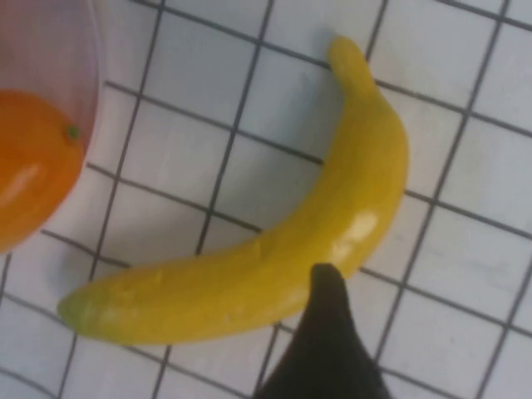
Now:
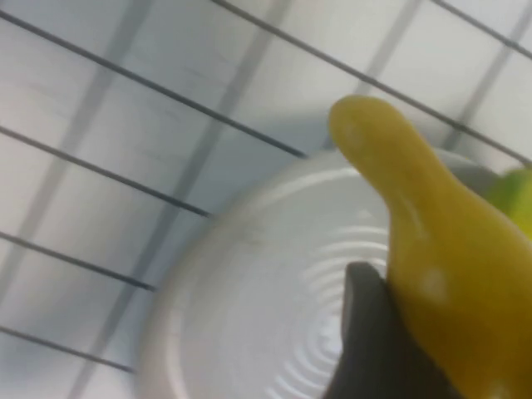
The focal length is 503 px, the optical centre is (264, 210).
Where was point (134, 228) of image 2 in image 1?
out of view
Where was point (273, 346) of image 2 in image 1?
out of view
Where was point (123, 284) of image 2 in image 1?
out of view
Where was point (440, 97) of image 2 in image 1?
out of view
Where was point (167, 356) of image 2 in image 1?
out of view
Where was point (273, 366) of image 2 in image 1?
out of view
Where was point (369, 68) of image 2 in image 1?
out of view
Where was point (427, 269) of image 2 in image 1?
moved
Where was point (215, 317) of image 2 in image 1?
out of view
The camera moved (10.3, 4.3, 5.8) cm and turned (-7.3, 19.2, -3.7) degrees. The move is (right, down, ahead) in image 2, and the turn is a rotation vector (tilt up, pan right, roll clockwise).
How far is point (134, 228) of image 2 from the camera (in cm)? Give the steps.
Match in image 1: out of view, so can't triangulate
Depth: about 21.9 cm
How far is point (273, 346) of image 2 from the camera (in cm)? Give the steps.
Match in image 1: out of view, so can't triangulate
Depth: about 23.8 cm
